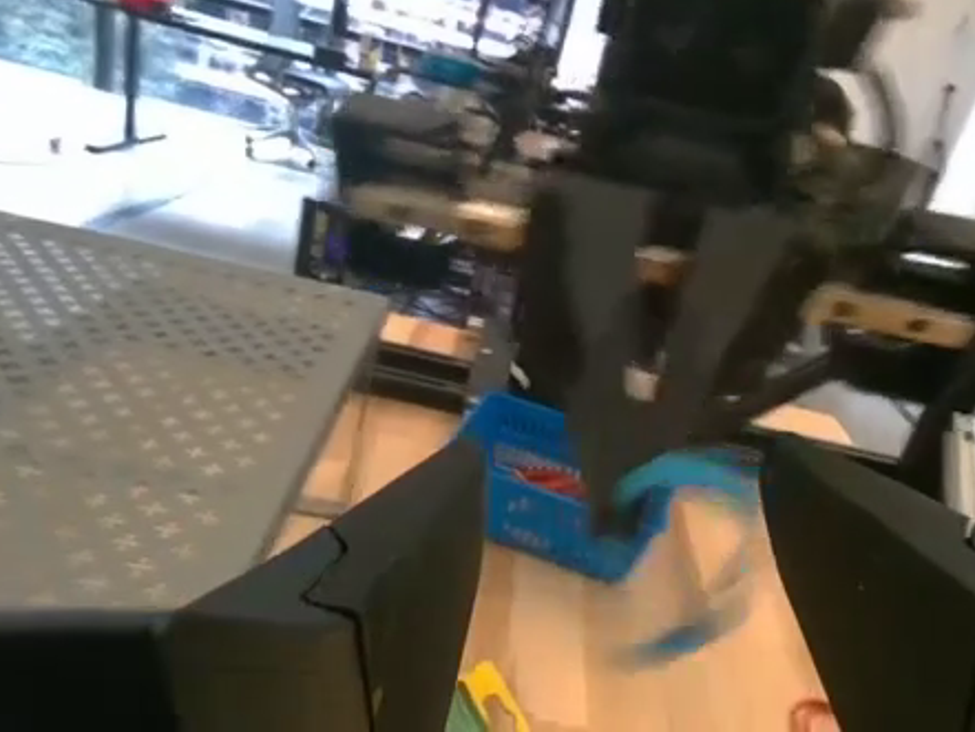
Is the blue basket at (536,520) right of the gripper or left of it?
Left.
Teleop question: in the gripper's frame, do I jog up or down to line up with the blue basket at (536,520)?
Down.
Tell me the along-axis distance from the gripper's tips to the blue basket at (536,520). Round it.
0.30 m.
